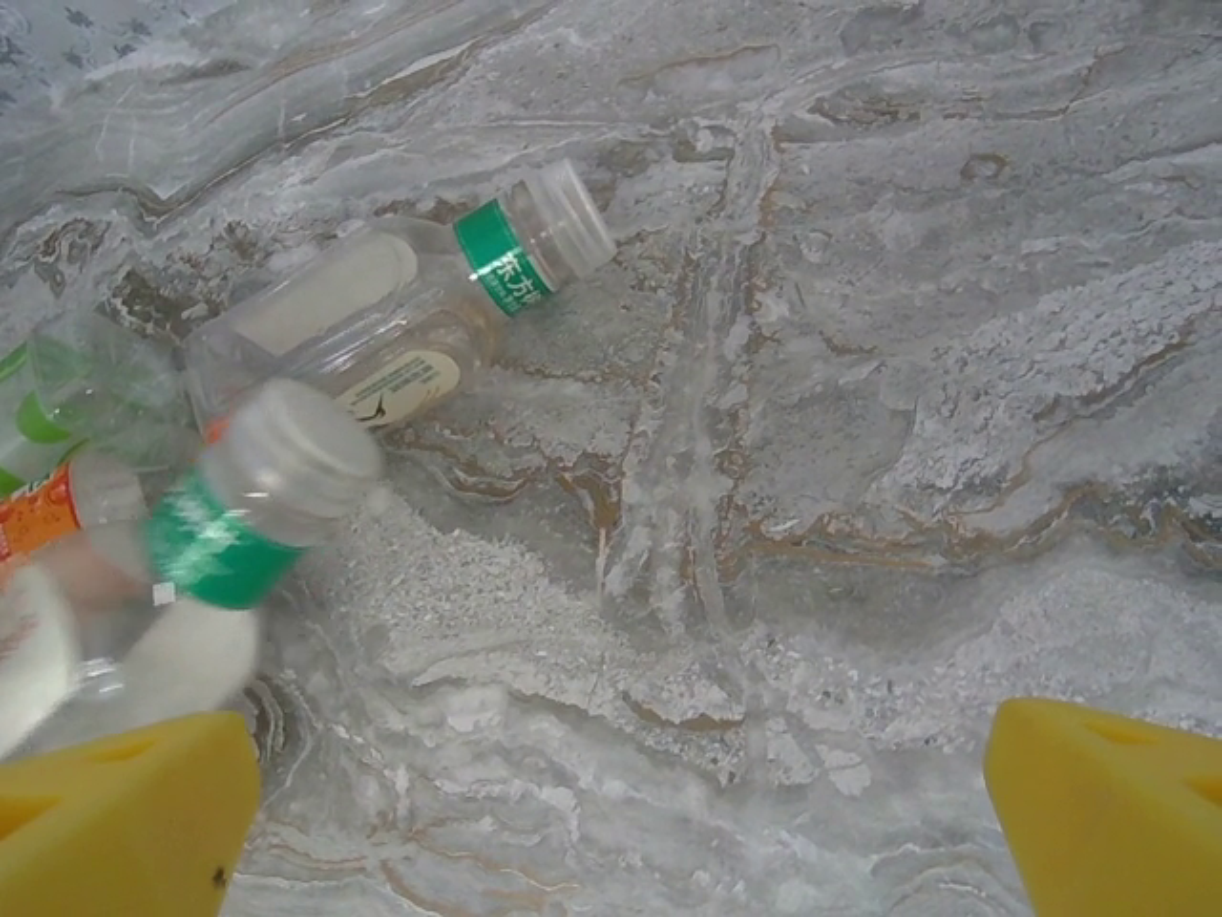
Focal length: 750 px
d(the green neck label at (499, 258), the bottle at (392, 319)): 5 centimetres
the green neck label at (499, 258) length estimate: 4 centimetres
width of the green neck label at (499, 258) in scene: 2 centimetres
distance from camera to the bottle at (392, 319): 28 centimetres
